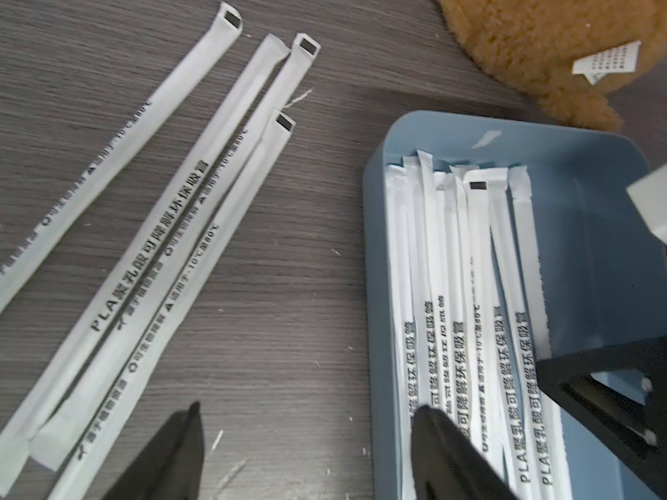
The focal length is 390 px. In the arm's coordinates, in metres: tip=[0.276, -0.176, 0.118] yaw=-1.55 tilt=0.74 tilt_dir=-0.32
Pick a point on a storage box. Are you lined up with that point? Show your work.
Storage box: at (603, 265)
Going straight down, the gripper lands at: (237, 371)
Offset right in the image ≈ 0.231 m
Offset up in the image ≈ 0.053 m
Image right, in the arm's axes = (cos(yaw), sin(yaw)) = (cos(-1.55), sin(-1.55)) = (0.021, -1.000)
Image up, in the arm's axes = (-sin(yaw), cos(yaw)) = (1.000, 0.021)
Move = offset right × image right + offset up × image up = 0.231 × (0.021, -1.000) + 0.053 × (1.000, 0.021) = (0.058, -0.230) m
Target = tip + move = (0.276, -0.176) + (0.058, -0.230) = (0.334, -0.406) m
Distance to move = √(0.058² + (-0.230)²) = 0.237 m
Lined up (within 0.02 m)? 0.237 ≥ 0.02, so no
